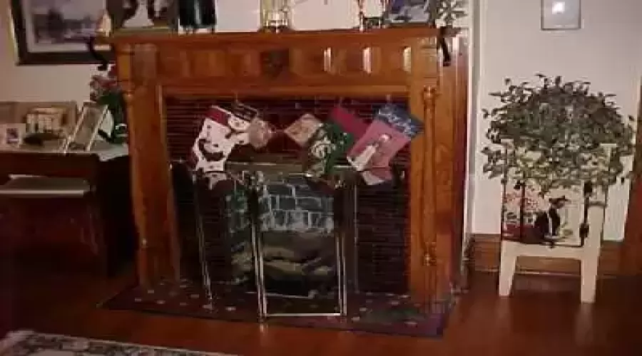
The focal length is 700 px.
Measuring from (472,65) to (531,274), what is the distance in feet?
3.32

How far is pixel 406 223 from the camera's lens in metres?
2.83

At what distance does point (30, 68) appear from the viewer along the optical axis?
370cm

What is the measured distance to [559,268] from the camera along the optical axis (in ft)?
10.4

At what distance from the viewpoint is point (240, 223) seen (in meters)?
2.98

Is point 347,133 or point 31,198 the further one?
point 31,198

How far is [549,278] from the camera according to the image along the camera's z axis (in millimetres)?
3148

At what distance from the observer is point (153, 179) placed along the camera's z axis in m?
3.08

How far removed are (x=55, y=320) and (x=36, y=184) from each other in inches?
34.6

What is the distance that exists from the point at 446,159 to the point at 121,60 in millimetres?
1405

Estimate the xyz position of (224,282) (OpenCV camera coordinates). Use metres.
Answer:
(-0.43, 0.46, 3.11)

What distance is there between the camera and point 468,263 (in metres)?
3.07

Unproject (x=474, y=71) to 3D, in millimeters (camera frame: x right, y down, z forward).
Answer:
(653, -453, 2971)

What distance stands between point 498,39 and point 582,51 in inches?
13.9

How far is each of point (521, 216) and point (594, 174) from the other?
0.36 metres

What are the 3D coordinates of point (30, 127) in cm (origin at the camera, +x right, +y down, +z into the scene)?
(-142, -24, 340)

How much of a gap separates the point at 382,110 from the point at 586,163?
0.82 m

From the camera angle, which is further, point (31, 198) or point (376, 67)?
point (31, 198)

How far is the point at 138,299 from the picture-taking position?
296 centimetres

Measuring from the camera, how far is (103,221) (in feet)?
10.5
